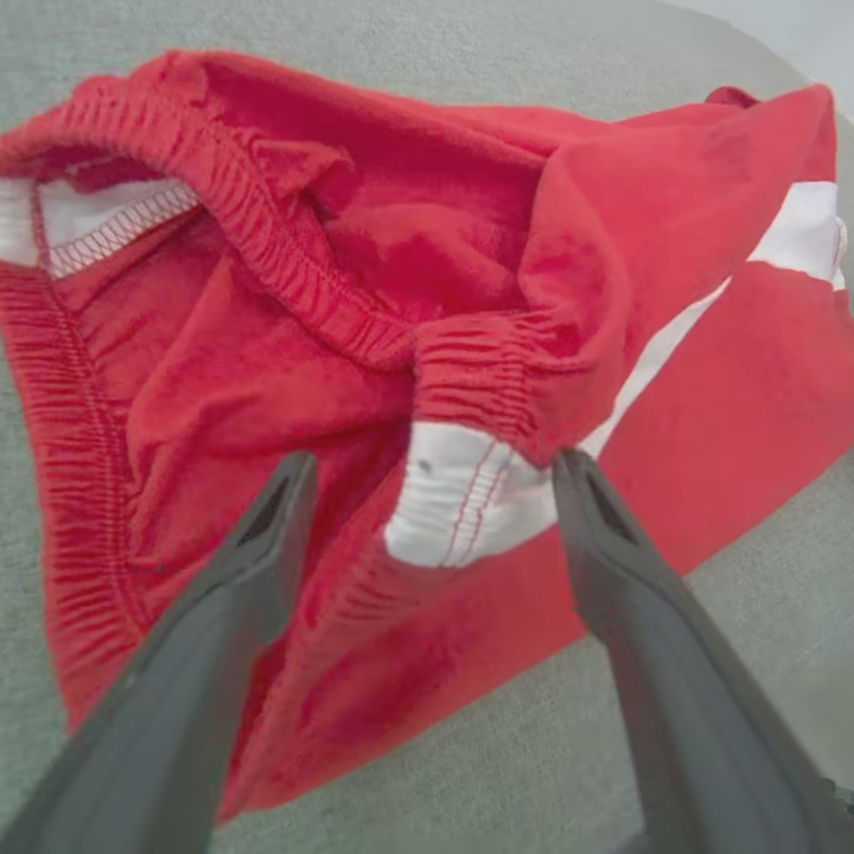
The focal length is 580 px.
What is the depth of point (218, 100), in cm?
13.3
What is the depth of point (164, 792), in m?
0.058
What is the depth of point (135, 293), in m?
0.142
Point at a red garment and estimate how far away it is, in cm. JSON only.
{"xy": [429, 292], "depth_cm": 15.7}
